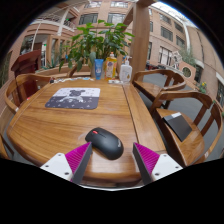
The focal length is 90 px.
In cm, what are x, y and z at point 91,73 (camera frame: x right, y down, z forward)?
(-26.4, -49.0, 102.6)

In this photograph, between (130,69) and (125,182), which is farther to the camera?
(130,69)

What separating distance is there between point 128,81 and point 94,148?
0.57m

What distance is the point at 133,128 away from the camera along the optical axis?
0.26 metres

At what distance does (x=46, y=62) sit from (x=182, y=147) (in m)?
6.43

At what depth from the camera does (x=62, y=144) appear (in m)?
0.19

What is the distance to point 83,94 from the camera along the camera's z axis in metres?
0.41

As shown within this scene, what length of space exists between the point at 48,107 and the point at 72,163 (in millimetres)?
327

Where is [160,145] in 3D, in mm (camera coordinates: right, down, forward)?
(140, 98, 212)

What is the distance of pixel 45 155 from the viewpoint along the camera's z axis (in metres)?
0.15

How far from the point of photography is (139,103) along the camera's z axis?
0.39 meters

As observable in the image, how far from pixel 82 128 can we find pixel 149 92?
944 mm

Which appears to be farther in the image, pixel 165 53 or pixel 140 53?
pixel 165 53

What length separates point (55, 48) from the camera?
132.72 inches

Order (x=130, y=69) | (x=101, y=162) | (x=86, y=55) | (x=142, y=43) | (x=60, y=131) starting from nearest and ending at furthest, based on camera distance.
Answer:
(x=101, y=162) < (x=60, y=131) < (x=130, y=69) < (x=86, y=55) < (x=142, y=43)

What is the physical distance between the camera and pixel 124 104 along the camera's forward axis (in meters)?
0.37

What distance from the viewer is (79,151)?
0.12 meters

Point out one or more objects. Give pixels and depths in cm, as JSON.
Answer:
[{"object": "potted green plant", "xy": [97, 42], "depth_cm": 83.9}, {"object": "wooden table", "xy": [45, 125], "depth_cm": 22.8}, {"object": "black computer mouse", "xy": [104, 142], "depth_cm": 18.6}]
